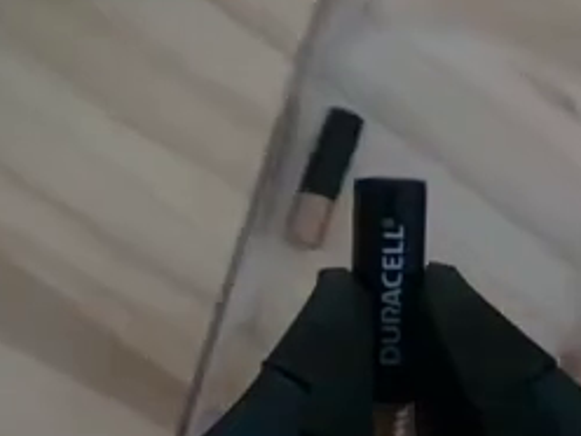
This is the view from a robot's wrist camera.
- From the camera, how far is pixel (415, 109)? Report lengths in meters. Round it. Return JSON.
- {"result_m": 0.28}
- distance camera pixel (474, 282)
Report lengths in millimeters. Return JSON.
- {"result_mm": 272}
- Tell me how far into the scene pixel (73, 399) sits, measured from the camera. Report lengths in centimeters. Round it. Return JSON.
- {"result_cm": 25}
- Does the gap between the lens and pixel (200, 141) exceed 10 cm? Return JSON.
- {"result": true}
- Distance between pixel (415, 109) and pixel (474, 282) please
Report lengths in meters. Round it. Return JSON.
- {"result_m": 0.07}
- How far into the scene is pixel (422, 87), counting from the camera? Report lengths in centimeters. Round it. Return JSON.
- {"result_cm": 28}
